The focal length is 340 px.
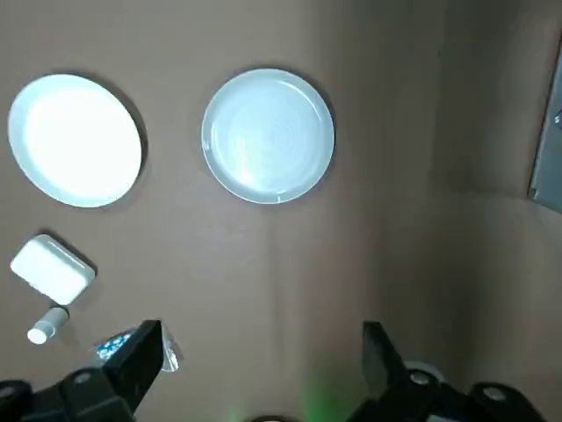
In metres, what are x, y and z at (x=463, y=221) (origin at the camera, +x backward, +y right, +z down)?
(-0.532, 0.283, 0.010)

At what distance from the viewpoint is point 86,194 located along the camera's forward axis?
1.688 feet

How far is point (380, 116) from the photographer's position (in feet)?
1.576

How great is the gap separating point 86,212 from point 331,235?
1.273 feet

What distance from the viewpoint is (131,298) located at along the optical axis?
585 millimetres

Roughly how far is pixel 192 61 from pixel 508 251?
1.850 feet

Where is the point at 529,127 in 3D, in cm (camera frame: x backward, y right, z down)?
(-48.2, 35.3, -12.7)

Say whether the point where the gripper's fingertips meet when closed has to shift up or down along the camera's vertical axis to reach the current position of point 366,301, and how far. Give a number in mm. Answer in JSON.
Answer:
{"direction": "down", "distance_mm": 97}

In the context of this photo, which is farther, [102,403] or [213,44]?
[213,44]

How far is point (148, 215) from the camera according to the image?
0.534 m

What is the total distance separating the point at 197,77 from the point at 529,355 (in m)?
0.738

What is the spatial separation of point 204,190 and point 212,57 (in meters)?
0.187

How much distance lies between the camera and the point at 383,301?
1.905 ft

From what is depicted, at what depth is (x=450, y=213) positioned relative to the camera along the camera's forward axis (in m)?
0.527

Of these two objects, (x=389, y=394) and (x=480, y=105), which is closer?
(x=389, y=394)

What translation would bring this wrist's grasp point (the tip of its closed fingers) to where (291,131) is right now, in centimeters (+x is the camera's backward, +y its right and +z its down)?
(-32.9, 2.0, -17.1)

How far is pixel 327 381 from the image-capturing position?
64.2 cm

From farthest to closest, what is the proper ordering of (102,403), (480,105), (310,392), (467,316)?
(310,392) → (467,316) → (480,105) → (102,403)

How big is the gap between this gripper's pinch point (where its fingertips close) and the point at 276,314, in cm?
45.2

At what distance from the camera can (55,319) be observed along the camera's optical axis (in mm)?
575

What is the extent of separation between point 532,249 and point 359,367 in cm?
35.7

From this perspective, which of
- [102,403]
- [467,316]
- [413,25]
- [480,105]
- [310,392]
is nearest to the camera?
[102,403]

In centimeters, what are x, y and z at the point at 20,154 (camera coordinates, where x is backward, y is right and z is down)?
(-48.8, -37.8, -8.9)

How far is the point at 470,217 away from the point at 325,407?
0.448 metres

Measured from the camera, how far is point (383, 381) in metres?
0.107

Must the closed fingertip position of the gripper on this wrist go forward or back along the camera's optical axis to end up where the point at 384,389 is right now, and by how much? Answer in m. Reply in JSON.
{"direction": "back", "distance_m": 0.052}
